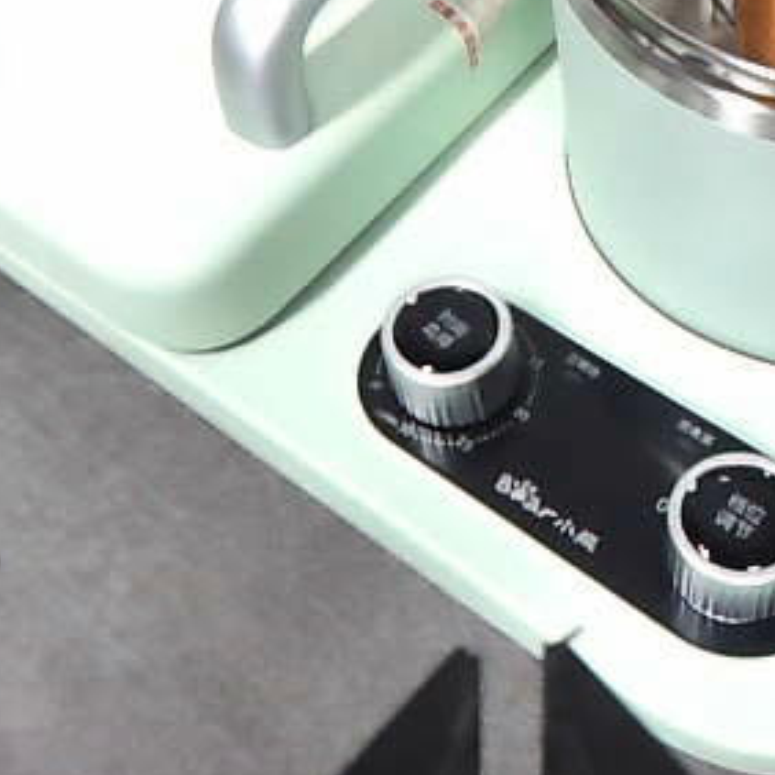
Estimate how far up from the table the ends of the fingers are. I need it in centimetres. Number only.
20.5

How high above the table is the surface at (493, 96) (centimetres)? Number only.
6.3

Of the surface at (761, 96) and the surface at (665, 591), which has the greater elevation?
surface at (761, 96)

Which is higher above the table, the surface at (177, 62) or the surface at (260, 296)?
surface at (177, 62)

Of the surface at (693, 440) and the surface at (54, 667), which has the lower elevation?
surface at (54, 667)

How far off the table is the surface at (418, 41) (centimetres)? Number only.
9.0

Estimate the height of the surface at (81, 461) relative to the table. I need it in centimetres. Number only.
0.0

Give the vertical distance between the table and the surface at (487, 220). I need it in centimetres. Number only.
5.5

